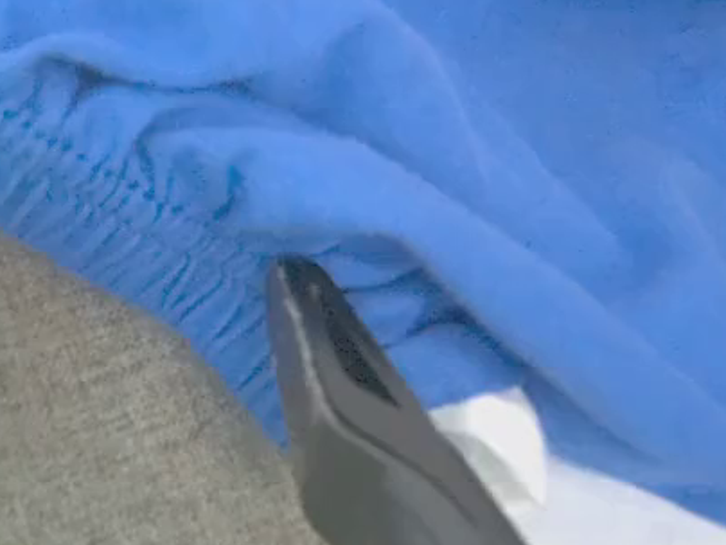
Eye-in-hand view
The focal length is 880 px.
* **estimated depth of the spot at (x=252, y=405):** 121 mm
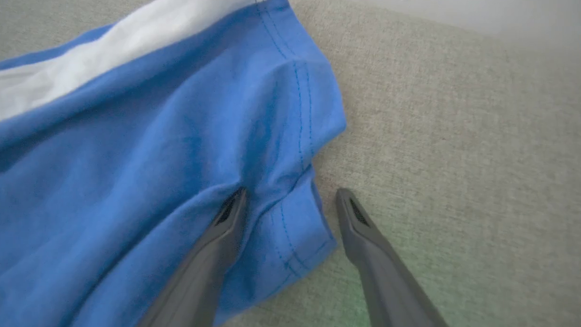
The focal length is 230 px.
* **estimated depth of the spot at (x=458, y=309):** 96 mm
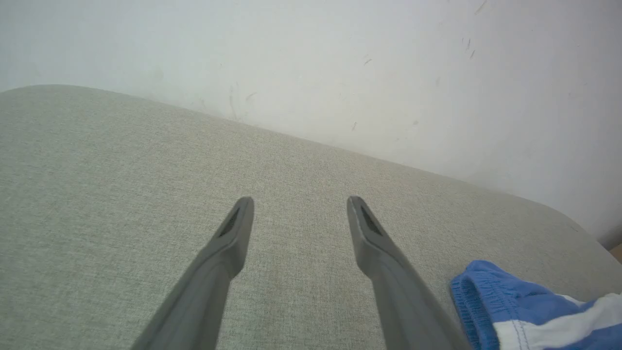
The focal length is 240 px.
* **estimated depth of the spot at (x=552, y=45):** 412 mm
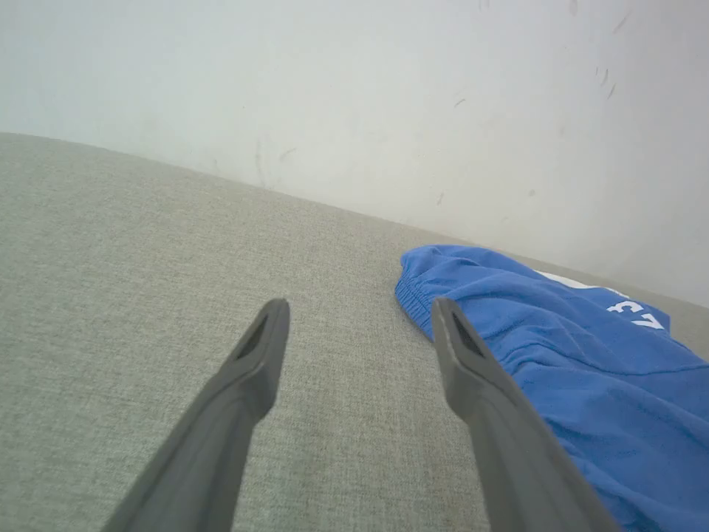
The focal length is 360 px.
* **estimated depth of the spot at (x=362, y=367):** 204 mm
